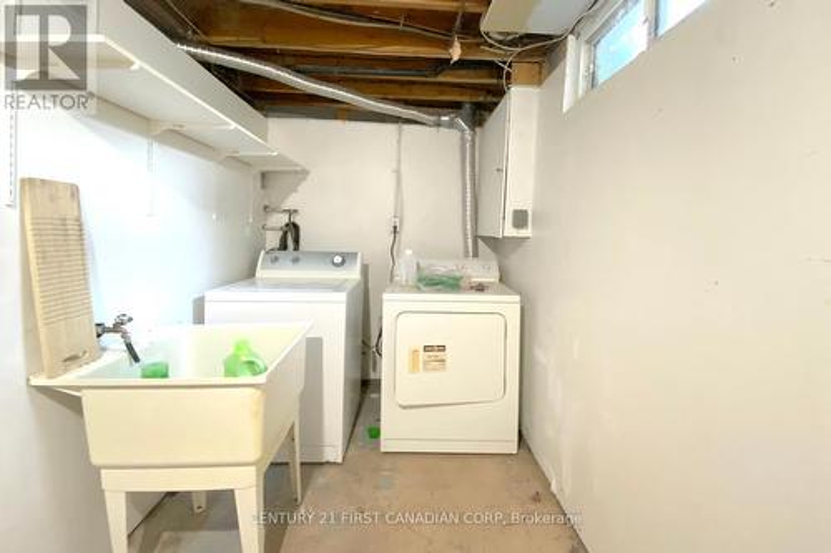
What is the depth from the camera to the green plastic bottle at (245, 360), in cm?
151.1
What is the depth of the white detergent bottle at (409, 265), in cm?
287.9
